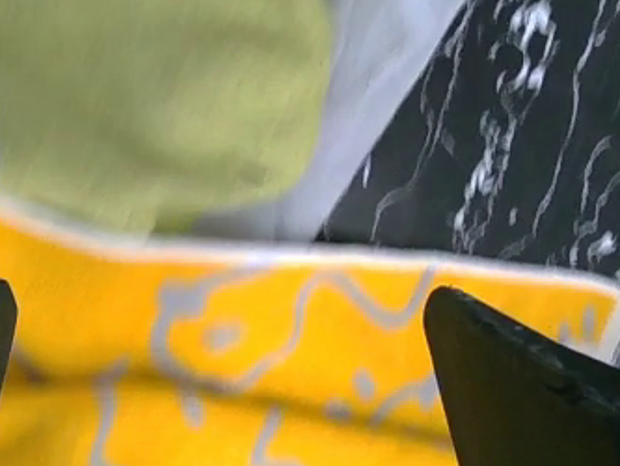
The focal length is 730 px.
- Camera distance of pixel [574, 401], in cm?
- Close to 9.3 cm.
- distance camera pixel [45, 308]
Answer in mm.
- The depth is 266 mm.
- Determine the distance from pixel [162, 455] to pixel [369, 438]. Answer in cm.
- I'd say 12.3 cm.
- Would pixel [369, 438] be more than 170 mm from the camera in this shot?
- yes
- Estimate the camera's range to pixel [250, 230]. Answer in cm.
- The camera is 31.1 cm from pixel [250, 230].
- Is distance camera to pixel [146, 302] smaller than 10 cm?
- no
